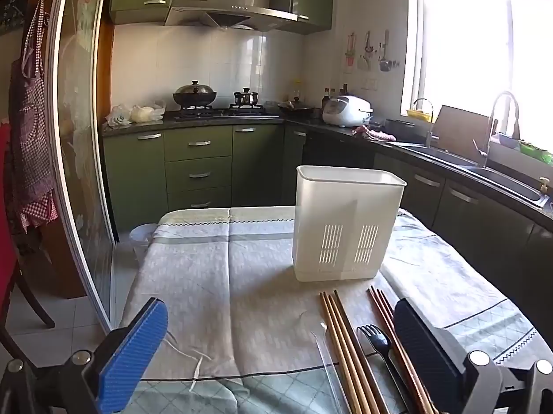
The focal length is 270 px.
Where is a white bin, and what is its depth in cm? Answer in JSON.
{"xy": [347, 208], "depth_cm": 33.8}
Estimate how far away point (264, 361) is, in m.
0.266
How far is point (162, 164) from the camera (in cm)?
162.3
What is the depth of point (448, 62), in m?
1.270
